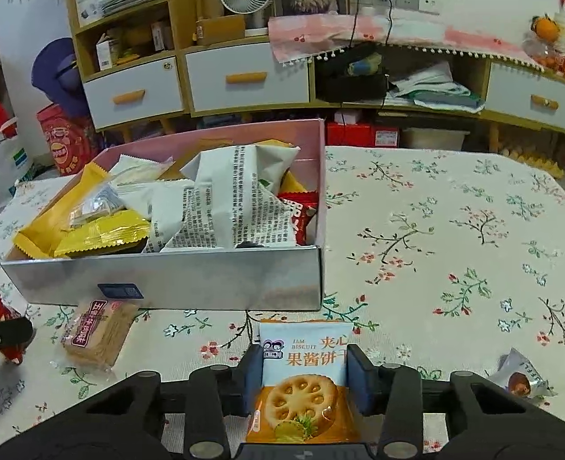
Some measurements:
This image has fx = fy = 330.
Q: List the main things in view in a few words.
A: Black gripper, cookie packet, open box of wrapped snacks, loose wrapped snacks, floral tablecloth, drawers, fan, folded cloths
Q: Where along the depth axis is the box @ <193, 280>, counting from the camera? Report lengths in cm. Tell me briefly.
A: 17.8 cm or so.
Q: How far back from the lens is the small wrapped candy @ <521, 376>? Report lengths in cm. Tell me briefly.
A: Looks like 11.5 cm.
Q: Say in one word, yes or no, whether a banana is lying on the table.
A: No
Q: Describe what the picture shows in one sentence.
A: A black gripper holds or reaches for an orange and white cookie packet on a floral tablecloth, in front of an open box full of wrapped snacks, with shelves and drawers in the background.
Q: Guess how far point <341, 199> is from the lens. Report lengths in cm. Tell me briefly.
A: Maybe 28.3 cm.
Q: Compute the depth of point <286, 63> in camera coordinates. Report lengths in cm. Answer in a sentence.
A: The camera is 88.4 cm from point <286, 63>.
